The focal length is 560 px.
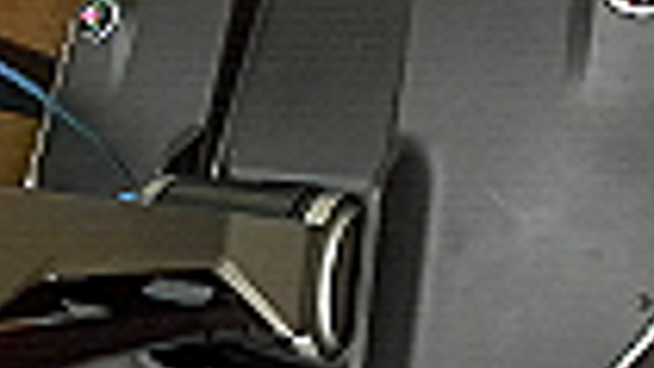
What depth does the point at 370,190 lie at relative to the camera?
0.417m

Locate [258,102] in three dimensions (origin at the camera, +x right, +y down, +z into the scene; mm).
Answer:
(-69, -82, 562)

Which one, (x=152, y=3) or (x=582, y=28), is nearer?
(x=582, y=28)

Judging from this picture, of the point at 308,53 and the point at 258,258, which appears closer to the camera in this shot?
the point at 258,258

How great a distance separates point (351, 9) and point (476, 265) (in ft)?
0.936

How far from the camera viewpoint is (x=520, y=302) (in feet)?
1.323

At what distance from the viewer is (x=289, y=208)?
401mm

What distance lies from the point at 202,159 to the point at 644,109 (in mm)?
370

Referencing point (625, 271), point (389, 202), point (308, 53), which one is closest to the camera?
point (625, 271)

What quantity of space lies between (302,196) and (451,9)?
20.5 centimetres

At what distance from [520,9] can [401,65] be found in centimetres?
10.1

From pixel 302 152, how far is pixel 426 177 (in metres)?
0.134

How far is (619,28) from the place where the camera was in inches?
16.38

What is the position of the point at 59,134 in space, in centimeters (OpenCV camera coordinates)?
(-30.1, -5.6, 61.9)

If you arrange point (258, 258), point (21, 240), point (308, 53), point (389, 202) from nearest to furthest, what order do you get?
point (21, 240) < point (258, 258) < point (389, 202) < point (308, 53)

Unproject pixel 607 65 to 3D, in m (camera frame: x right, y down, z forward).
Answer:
(0.204, -0.087, 0.416)

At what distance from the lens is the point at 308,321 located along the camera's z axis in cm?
38.5

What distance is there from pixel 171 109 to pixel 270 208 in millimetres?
216

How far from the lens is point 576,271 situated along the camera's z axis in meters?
0.396

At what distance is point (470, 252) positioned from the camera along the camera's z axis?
419 mm

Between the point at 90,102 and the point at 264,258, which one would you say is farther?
the point at 90,102

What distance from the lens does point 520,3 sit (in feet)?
1.466

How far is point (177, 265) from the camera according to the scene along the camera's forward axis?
0.286 meters
